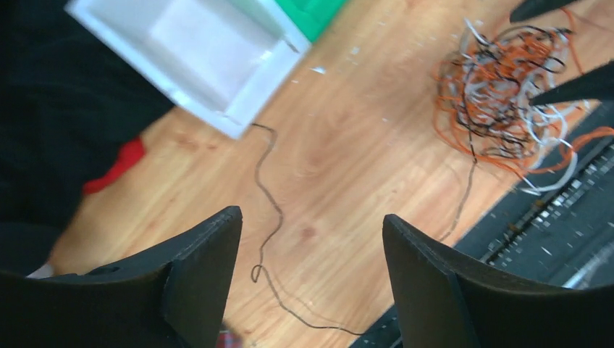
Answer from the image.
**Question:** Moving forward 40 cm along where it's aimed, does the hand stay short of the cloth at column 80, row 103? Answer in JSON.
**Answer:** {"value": false}

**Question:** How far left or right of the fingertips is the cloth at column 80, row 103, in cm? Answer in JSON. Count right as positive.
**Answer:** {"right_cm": -24.9}

